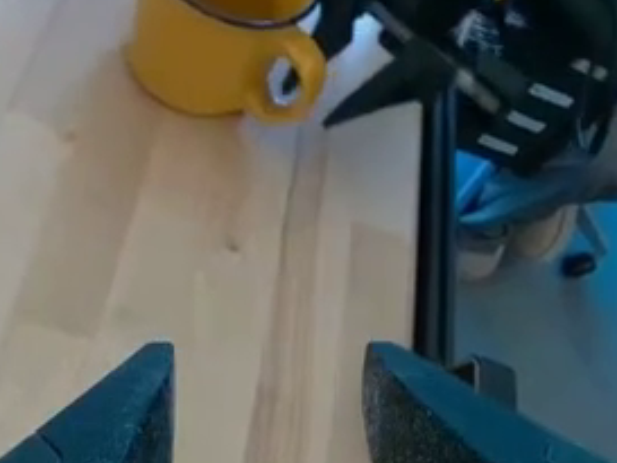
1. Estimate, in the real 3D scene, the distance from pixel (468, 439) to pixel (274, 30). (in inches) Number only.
15.4
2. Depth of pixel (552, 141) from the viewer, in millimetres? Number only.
836
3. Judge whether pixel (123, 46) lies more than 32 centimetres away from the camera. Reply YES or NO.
YES
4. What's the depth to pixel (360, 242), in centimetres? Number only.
50.1
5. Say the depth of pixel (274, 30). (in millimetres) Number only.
439
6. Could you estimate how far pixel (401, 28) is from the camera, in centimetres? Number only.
47.7
